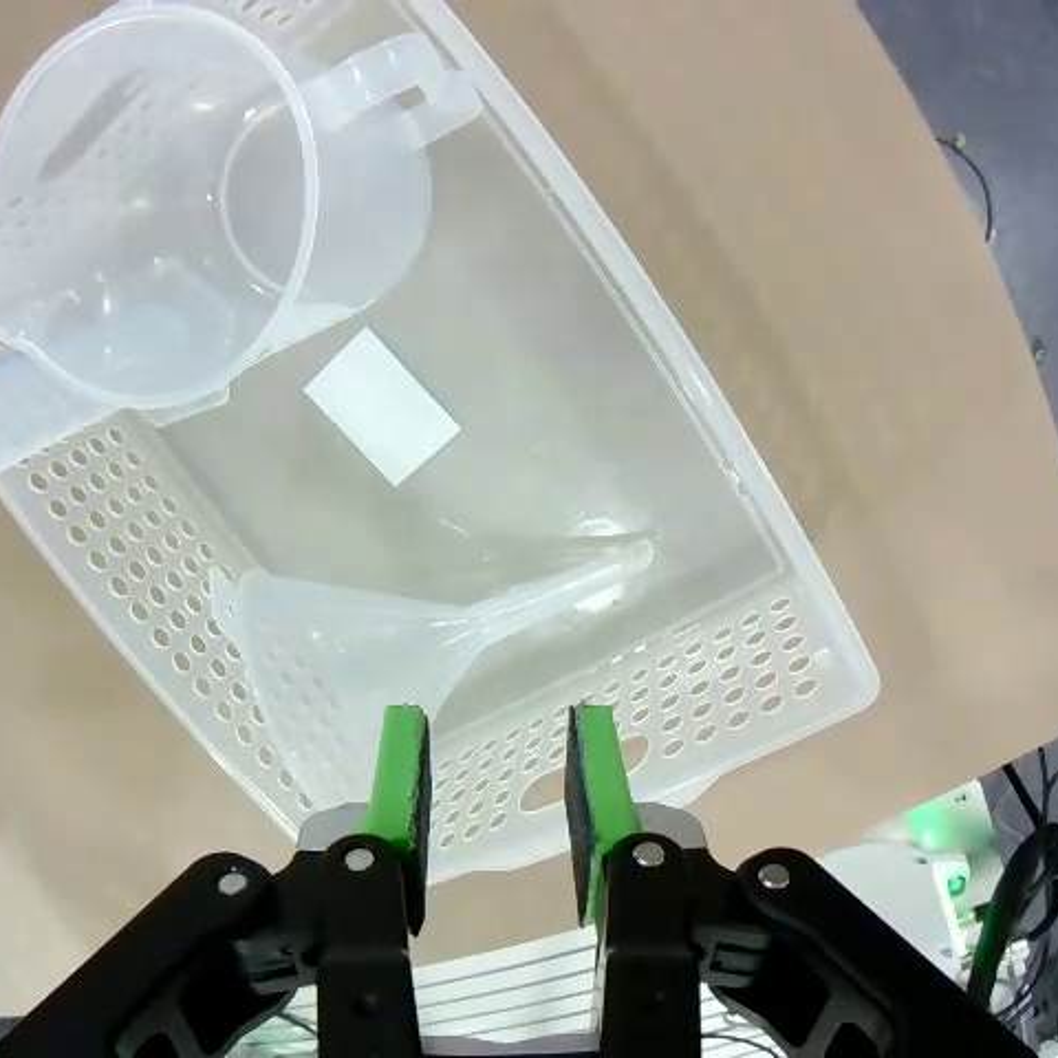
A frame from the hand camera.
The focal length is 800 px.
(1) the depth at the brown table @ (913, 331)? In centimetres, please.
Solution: 24.0 cm.
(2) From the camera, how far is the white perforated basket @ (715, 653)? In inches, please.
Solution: 10.9 in.
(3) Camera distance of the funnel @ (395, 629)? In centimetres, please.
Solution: 32.0 cm.
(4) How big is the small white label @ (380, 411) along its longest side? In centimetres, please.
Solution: 5.2 cm.
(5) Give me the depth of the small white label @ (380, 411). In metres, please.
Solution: 0.290 m.
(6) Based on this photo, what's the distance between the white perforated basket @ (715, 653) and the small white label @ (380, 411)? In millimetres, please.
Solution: 151 mm.
